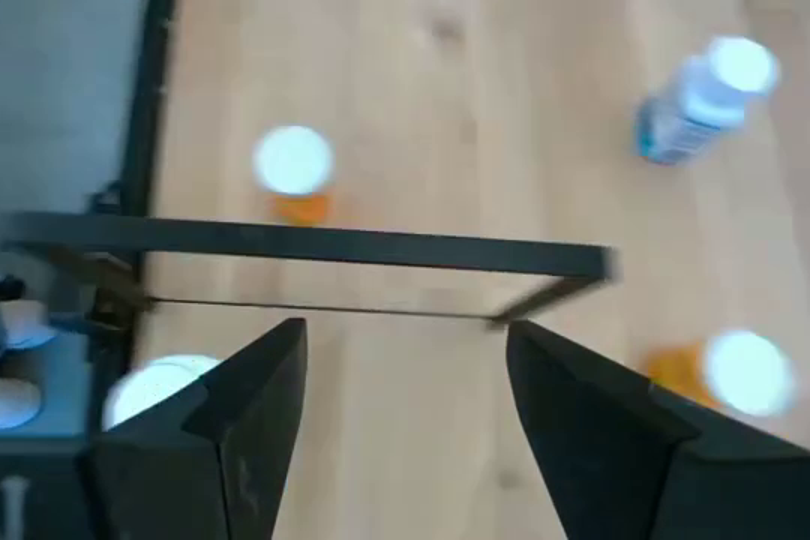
**How much is the width of the white cap near (291, 155)? Measure in inches.**
1.8 inches.

**Tell me the distance from the viewpoint to the white cap near (291, 155). Measure in inches.**
11.3 inches.

